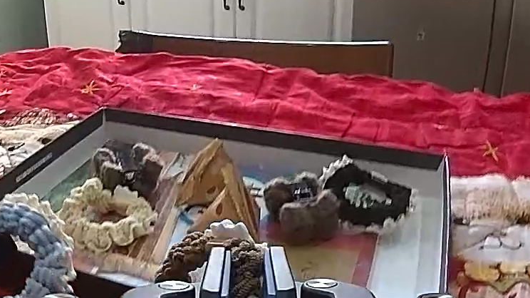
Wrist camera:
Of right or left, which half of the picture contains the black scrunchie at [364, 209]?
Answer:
Right.
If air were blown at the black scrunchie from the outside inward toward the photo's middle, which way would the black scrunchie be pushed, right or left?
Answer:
Left.
